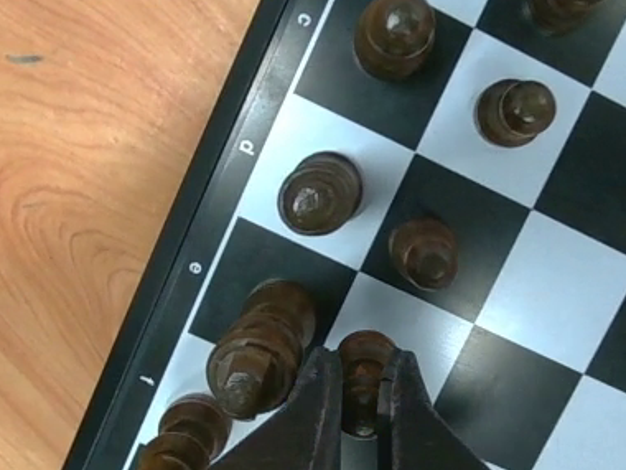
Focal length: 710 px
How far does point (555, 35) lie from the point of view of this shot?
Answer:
Roughly 16.1 cm
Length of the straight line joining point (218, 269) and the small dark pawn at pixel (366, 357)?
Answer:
Roughly 5.3 cm
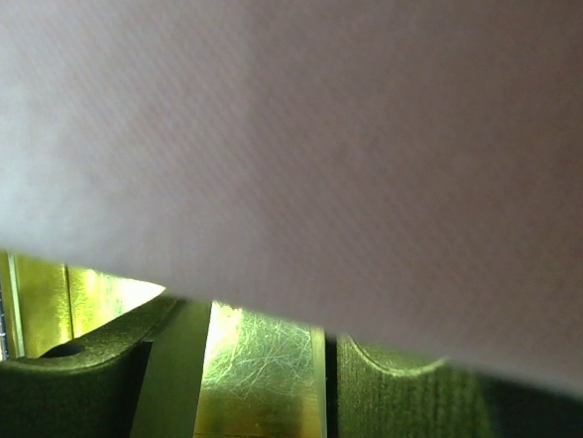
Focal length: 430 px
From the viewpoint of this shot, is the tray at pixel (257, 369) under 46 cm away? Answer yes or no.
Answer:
Yes
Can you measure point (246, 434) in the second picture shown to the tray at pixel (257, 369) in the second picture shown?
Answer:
Roughly 3.9 cm
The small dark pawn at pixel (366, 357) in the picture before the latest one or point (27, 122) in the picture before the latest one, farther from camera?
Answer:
Point (27, 122) in the picture before the latest one
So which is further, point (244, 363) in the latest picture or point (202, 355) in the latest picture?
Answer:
Point (244, 363) in the latest picture
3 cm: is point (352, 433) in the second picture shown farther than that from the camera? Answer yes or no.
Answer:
Yes
